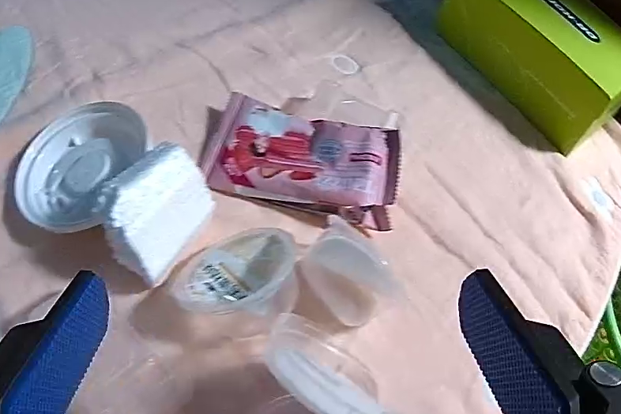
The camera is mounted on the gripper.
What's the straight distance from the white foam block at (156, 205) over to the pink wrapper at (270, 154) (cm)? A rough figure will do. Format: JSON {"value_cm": 11}
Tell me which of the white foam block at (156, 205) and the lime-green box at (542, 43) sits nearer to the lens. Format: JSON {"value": "white foam block"}
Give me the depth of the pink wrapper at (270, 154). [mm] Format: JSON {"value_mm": 331}
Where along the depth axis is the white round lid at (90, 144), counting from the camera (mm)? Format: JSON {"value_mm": 305}
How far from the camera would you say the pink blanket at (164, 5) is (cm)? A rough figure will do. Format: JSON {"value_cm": 44}
